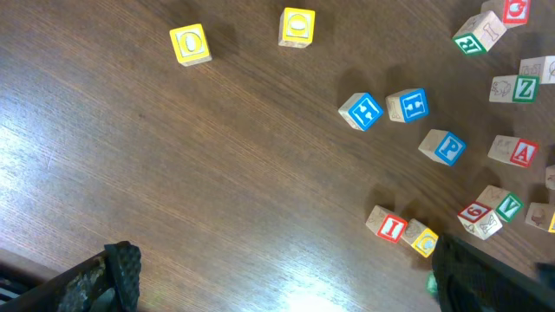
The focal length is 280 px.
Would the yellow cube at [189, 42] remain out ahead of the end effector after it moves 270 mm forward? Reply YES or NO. NO.
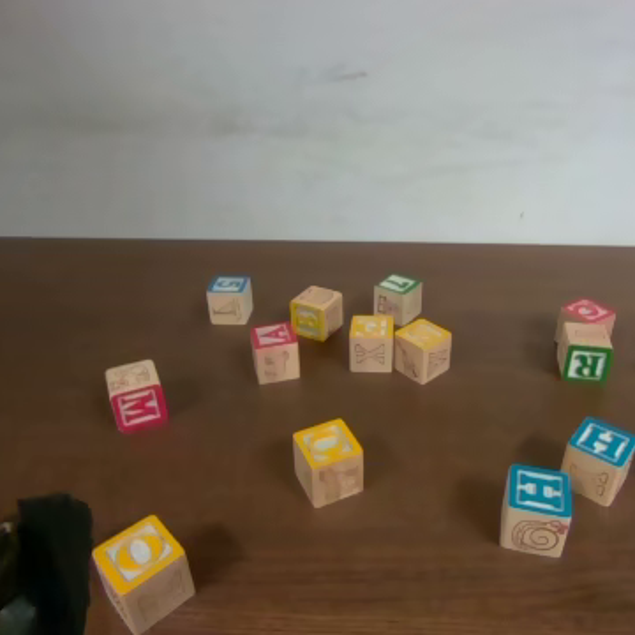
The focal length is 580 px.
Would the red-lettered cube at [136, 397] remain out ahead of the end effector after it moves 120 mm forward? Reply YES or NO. YES.
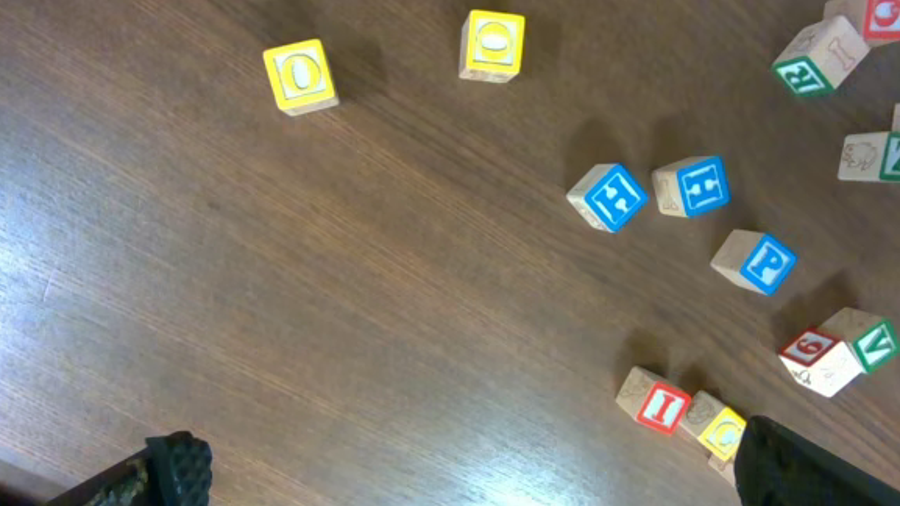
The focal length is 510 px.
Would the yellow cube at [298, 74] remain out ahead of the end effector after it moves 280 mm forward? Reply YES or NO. NO.
